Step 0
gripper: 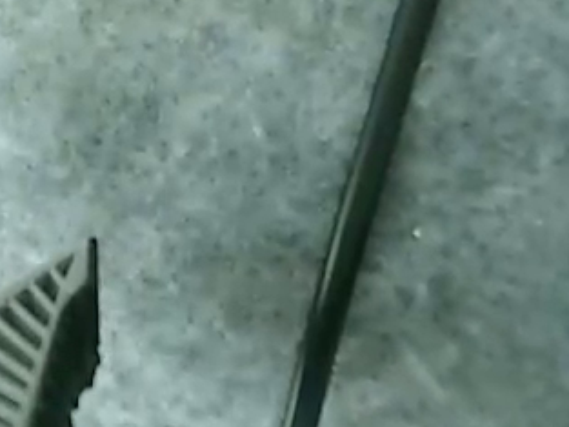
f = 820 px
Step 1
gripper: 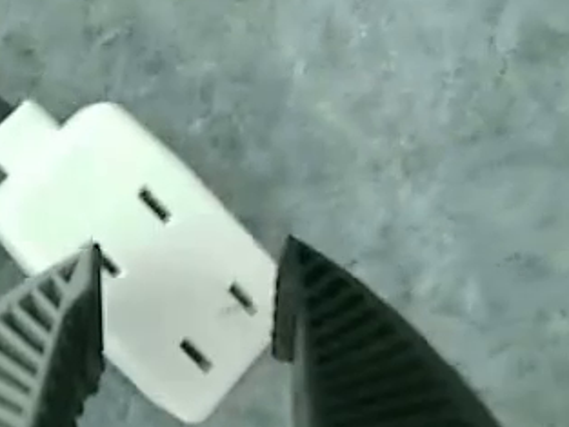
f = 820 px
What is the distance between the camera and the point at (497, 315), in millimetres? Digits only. 186
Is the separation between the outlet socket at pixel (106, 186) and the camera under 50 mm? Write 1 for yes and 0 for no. 0
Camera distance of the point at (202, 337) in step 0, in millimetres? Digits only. 133
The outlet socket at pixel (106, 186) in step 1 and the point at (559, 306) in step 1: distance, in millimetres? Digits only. 111
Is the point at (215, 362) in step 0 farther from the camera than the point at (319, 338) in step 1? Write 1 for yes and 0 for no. 1
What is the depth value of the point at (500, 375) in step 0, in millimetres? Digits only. 131
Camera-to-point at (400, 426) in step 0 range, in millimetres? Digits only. 133
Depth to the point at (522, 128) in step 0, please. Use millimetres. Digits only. 126
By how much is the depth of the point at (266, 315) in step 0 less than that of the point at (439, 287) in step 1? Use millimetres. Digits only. 48
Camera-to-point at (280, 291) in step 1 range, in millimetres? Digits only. 117
